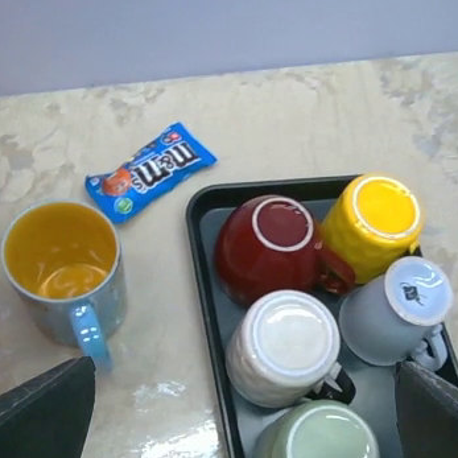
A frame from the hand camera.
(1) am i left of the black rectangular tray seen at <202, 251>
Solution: No.
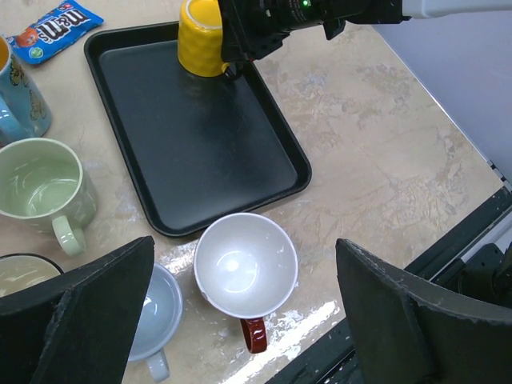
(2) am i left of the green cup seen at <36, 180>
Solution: No.
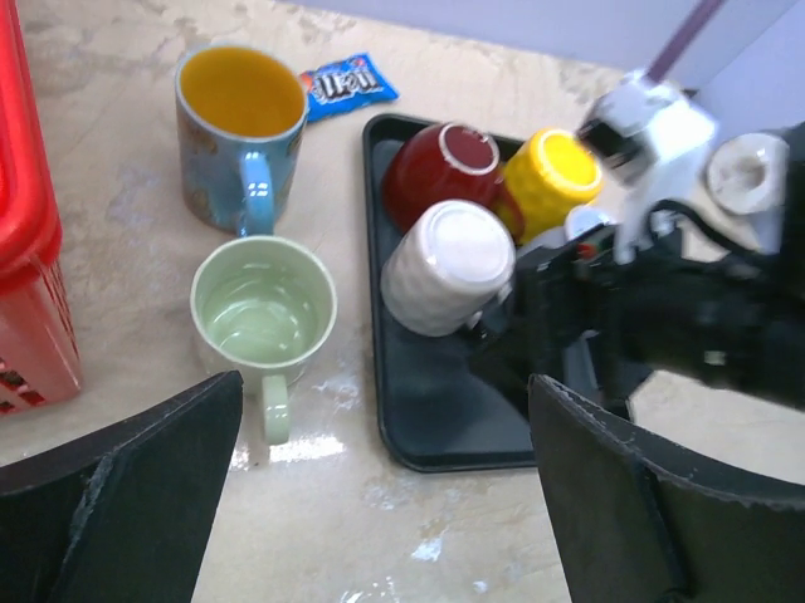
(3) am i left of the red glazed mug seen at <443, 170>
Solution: Yes.
